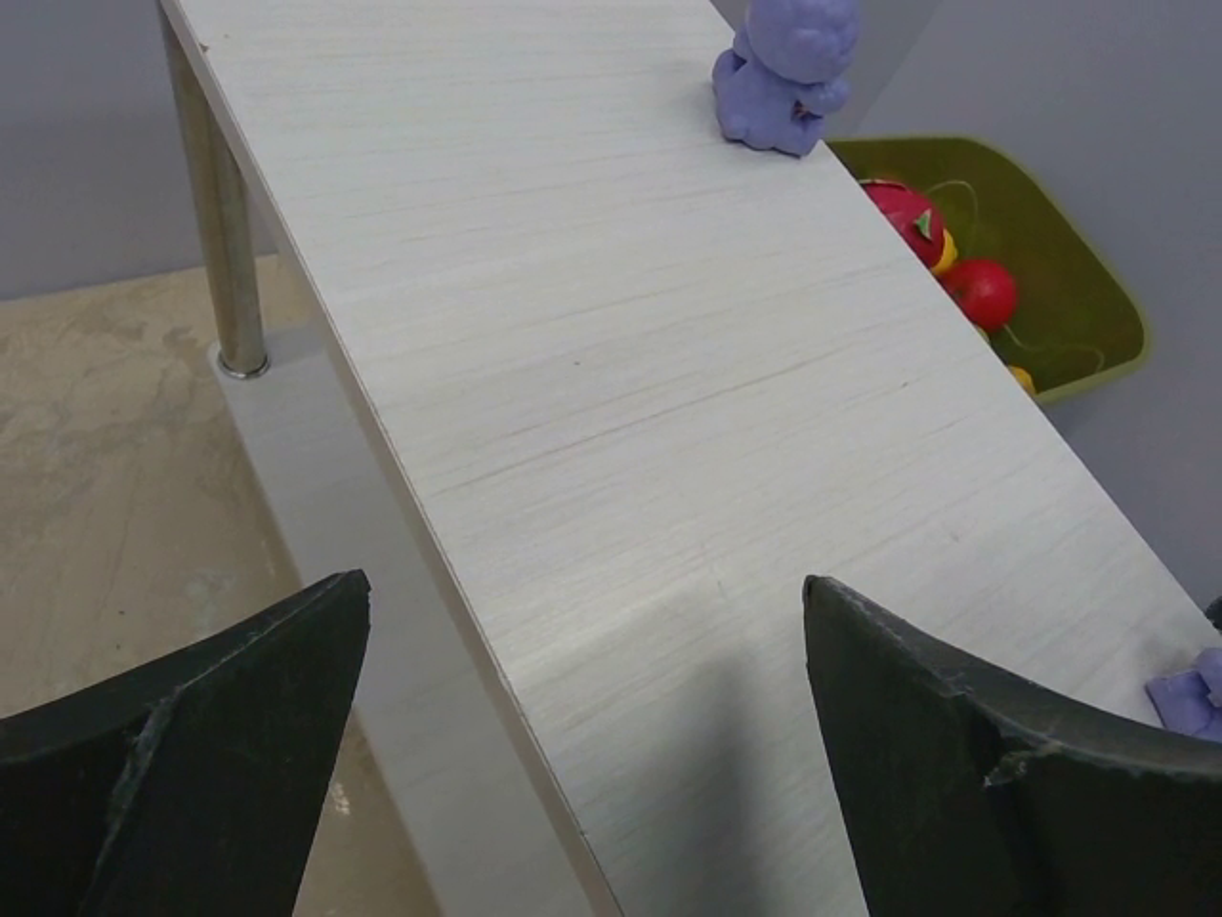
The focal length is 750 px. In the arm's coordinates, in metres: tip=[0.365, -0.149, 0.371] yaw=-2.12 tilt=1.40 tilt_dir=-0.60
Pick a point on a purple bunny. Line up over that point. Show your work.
Purple bunny: pixel (778, 81)
Spot straight below the gripper: (568, 607)
Error right in the image ~ 0.058 m
Error up in the image ~ 0.177 m
Image right, in the arm's axes = (cos(yaw), sin(yaw)) = (cos(-2.12), sin(-2.12)) = (-0.522, -0.853)
Image up, in the arm's axes = (-sin(yaw), cos(yaw)) = (0.853, -0.522)
Move = error right * image right + error up * image up = 0.058 * (-0.522, -0.853) + 0.177 * (0.853, -0.522) = (0.121, -0.142) m
New position = tip + move = (0.365, -0.149) + (0.121, -0.142) = (0.486, -0.291) m
Length of the move = sqrt(0.121**2 + (-0.142)**2) = 0.187 m
Already lined up (within 0.02 m)? 0.187 >= 0.02, so no
